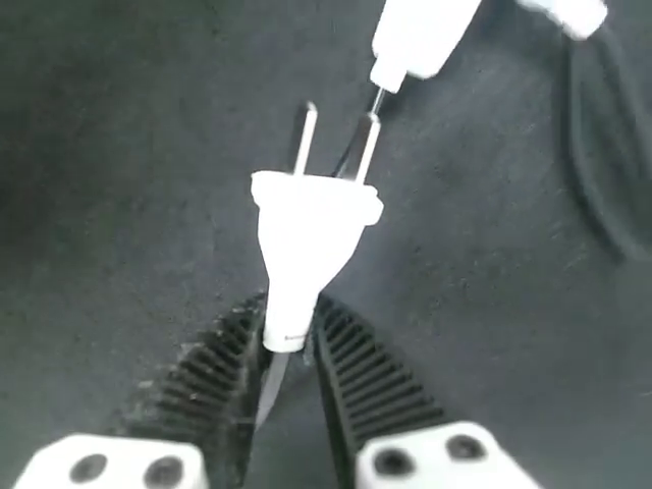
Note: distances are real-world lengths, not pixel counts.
| distance from the spot at [503, 440] to the spot at [282, 87] | 19.2 cm |
| dist the spot at [63, 389] to the spot at [74, 376] | 0.8 cm |
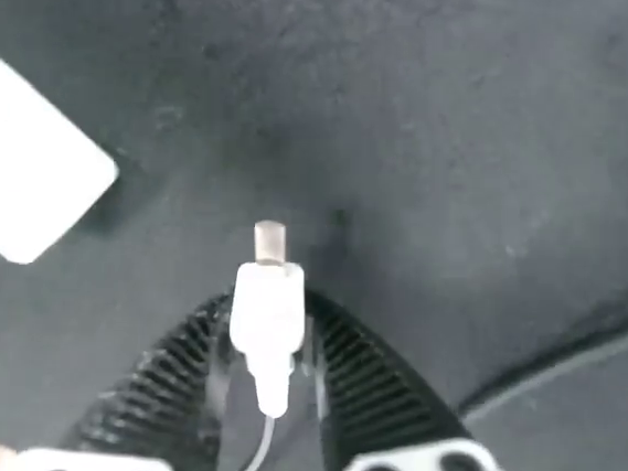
| distance from the spot at [28, 169] to the spot at [62, 157] | 0.8 cm |
| dist the spot at [135, 229] to the spot at [55, 196] | 2.3 cm |
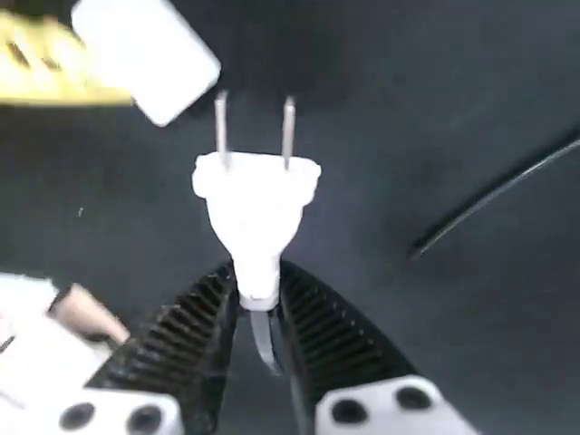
| distance from the spot at [562, 198] to the spot at [344, 183] | 9.8 cm |
| dist the spot at [150, 52] to the spot at [66, 306] | 16.2 cm |
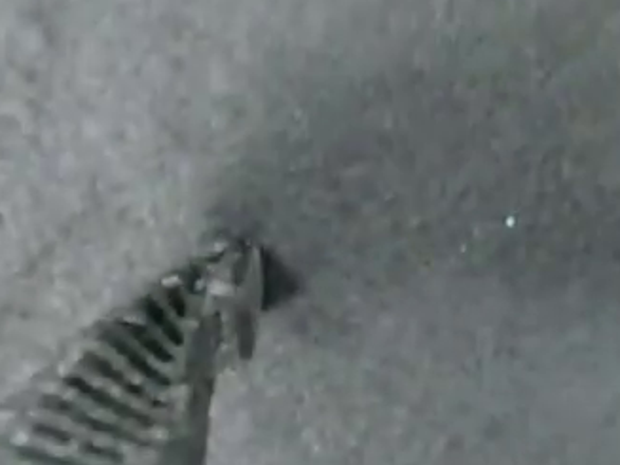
| distance from the spot at [575, 147] to the spot at [321, 65] | 3.5 cm |
| dist the spot at [368, 137] to the spot at [455, 359] | 3.4 cm |
